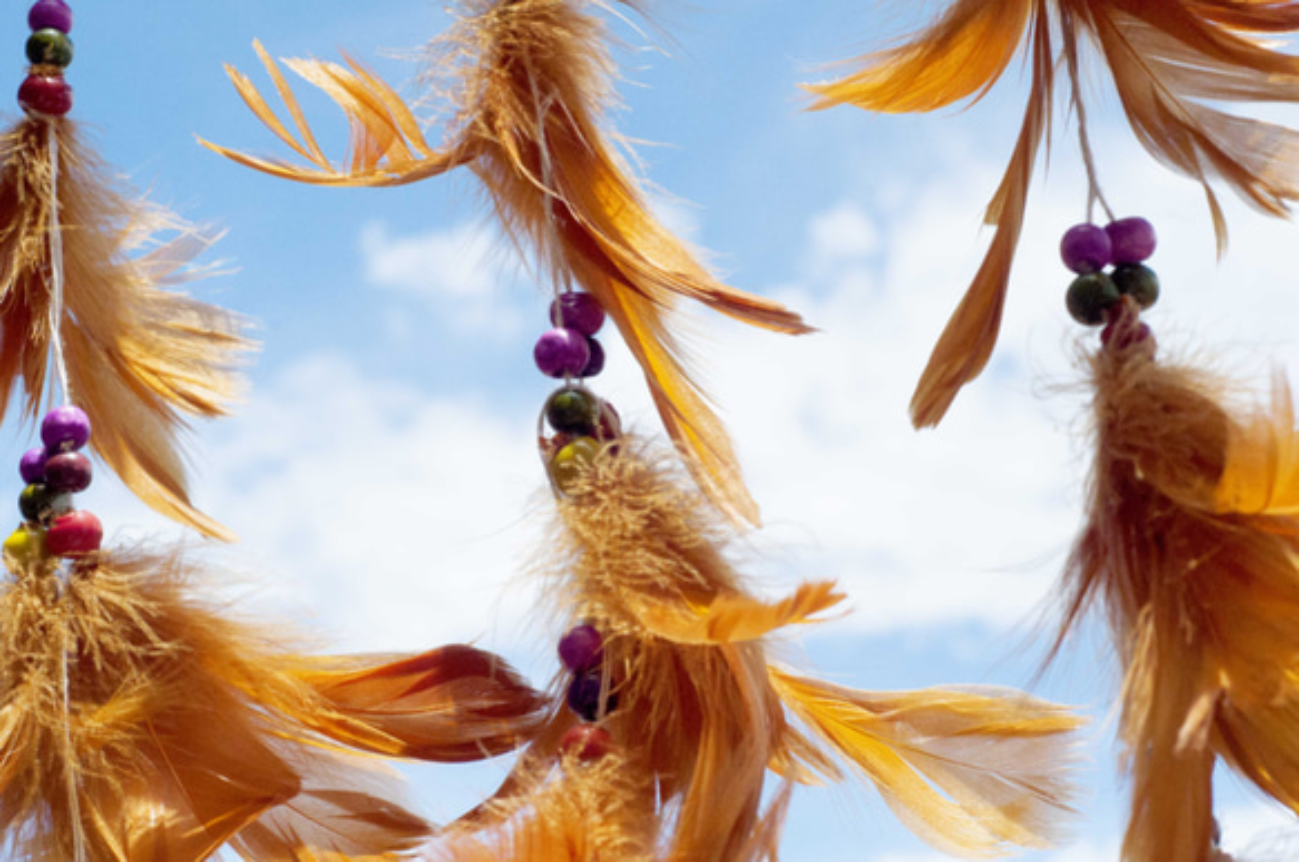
Lengthwise, the hanging string @ (56, 268) comes in at around 4.6 centimetres.
The estimated depth of the hanging string @ (56, 268) from the camera is 44.4 centimetres.
